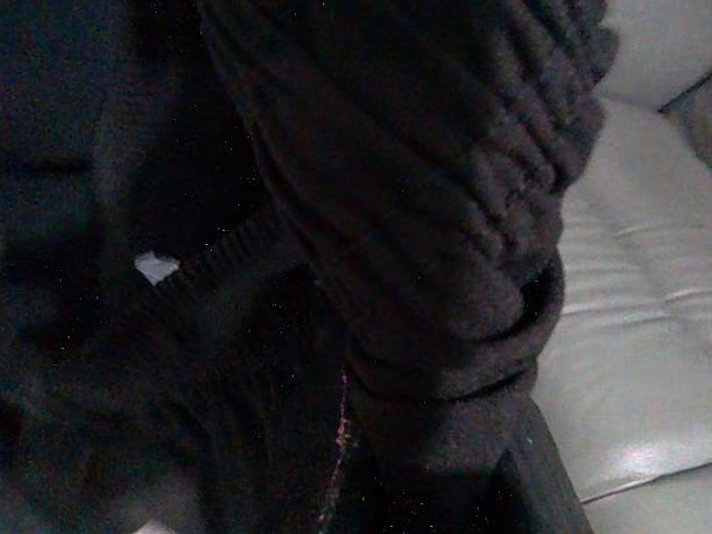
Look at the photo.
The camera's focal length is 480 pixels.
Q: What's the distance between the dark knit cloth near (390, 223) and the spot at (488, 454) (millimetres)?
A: 33 mm
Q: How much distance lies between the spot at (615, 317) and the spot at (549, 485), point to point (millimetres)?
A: 453 mm
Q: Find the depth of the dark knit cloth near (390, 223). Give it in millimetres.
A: 62 mm
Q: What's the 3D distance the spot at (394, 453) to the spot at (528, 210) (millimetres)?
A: 37 mm
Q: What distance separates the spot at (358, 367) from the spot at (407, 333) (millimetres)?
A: 9 mm
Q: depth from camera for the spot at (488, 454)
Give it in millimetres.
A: 61 mm
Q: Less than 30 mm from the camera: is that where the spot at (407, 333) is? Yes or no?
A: No
